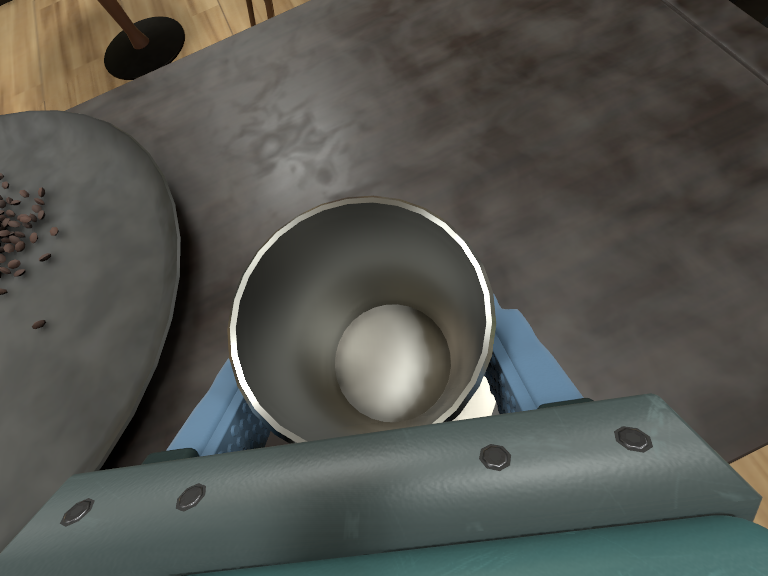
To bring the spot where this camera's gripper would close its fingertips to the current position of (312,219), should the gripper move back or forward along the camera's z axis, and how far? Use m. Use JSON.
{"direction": "back", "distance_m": 0.040}

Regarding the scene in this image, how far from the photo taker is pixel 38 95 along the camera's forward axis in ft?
6.69

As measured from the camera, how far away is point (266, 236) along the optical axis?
10.79 inches

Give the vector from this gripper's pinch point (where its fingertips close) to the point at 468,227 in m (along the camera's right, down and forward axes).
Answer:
(0.064, -0.056, 0.102)

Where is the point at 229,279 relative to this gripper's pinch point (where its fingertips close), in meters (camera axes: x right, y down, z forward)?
(-0.114, -0.018, 0.113)

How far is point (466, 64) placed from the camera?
30.6 cm

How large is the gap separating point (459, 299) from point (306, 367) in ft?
0.23

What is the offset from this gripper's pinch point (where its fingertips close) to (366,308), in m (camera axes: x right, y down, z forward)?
(-0.007, -0.001, 0.045)

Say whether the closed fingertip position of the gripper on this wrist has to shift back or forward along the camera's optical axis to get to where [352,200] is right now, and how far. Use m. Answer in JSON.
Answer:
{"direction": "back", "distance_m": 0.042}

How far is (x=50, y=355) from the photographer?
0.26 m

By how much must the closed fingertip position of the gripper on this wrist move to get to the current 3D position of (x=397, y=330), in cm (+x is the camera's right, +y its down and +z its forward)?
(1.1, 1.2, 4.3)

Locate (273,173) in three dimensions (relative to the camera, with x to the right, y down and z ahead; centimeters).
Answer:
(-9.2, -9.6, 29.4)

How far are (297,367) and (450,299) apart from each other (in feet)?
0.22

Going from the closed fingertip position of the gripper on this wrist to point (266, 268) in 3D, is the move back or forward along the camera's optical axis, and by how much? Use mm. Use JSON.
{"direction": "back", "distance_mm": 39}

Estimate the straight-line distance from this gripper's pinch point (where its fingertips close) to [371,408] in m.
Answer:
0.06

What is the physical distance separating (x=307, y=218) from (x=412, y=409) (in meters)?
0.12

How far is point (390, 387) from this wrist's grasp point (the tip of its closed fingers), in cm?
5.3

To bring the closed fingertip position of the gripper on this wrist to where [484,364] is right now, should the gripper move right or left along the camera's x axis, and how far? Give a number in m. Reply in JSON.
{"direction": "right", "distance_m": 0.029}

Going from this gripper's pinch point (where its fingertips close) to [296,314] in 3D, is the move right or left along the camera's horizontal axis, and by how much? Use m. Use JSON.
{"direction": "left", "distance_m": 0.032}

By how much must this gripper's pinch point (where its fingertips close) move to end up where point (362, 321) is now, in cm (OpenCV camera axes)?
(-0.9, 0.7, 4.7)
